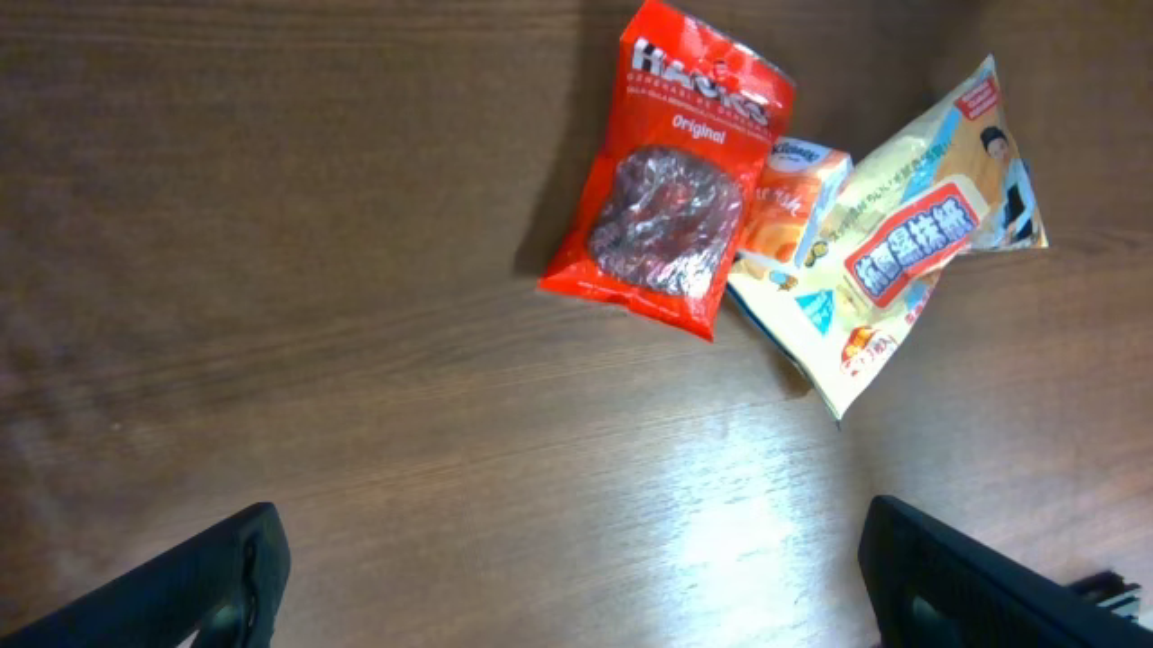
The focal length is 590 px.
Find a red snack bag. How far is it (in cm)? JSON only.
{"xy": [703, 98], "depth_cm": 31.3}
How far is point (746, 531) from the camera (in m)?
0.417
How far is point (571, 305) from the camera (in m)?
0.349
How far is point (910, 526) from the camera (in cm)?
8.3
